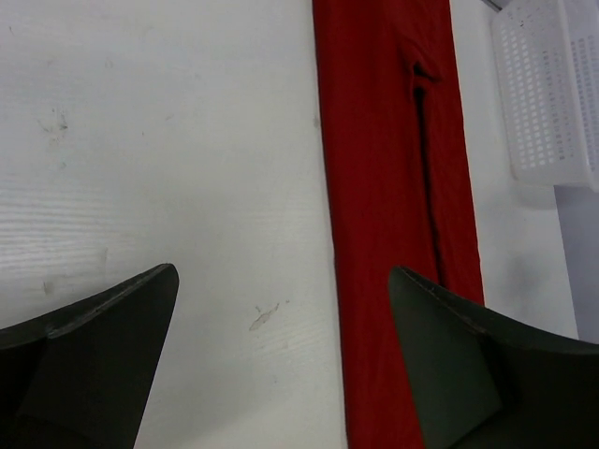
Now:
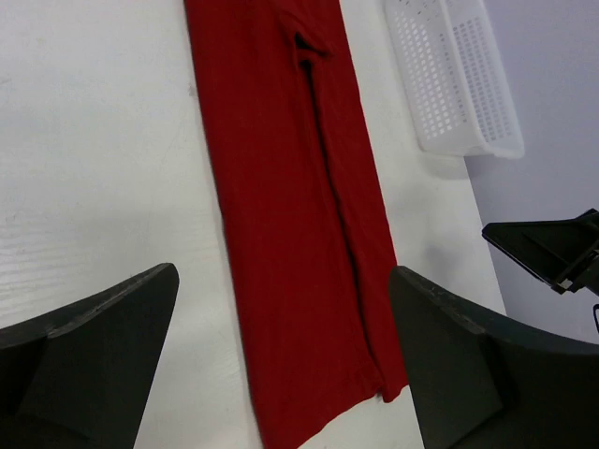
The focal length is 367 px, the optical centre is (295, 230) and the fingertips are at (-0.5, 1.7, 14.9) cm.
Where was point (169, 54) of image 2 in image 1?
[299, 85]
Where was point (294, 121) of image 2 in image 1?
[404, 151]
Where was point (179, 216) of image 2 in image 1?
[298, 249]
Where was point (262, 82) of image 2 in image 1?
[379, 112]
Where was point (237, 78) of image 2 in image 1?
[357, 108]
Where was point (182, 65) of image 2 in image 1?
[309, 97]
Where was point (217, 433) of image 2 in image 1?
out of view
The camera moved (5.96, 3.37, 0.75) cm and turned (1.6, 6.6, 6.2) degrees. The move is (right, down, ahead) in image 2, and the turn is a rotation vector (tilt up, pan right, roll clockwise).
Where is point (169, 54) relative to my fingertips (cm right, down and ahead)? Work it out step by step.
In image 1: (299, 85)
Lens distortion: small
Without the rotation = (299, 85) rotated by (-1.6, -6.6, -6.2) degrees = (242, 98)
Disparity in x = 242 - 169 = 73 px
Pixels from centre = 242 - 295 = -53 px
Depth = (focal length * move right - pixels from centre * move ahead) / disparity = (367 * 5.96 - (-53) * 0.75) / 73 = (2187.32 - (-39.75)) / 73 = 2227.07 / 73 = 30.5 cm
Right of the camera ~ -10.6 cm
Down from the camera ~ -14.8 cm
From the fingertips = (right, down, depth) - fingertips = (-10.6, -14.8, 30.5) - (-0.5, 1.7, 14.9) = (-10.1, -16.5, 15.6) cm
Would closing now pinch that exact spot? no
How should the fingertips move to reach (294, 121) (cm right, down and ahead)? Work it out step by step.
In image 1: (404, 151)
Lens distortion: small
Without the rotation = (404, 151) rotated by (-1.6, -6.6, -6.2) degrees = (351, 155)
Disparity in x = 351 - 294 = 57 px
Pixels from centre = 351 - 295 = 56 px
Depth = (focal length * move right - pixels from centre * move ahead) / disparity = (367 * 5.96 - 56 * 0.75) / 57 = (2187.32 - 42) / 57 = 2145.32 / 57 = 37.6 cm
Right of the camera = (x - centre x) * depth / focal length = (294 - 295) * 37.6 / 367 = -0.1 cm
Down from the camera = (y - centre y) * depth / focal length = (121 - 230) * 37.6 / 367 = -11.2 cm
From the fingertips = (right, down, depth) - fingertips = (-0.1, -11.2, 37.6) - (-0.5, 1.7, 14.9) = (0.4, -12.9, 22.7) cm
Would closing now pinch that exact spot? no
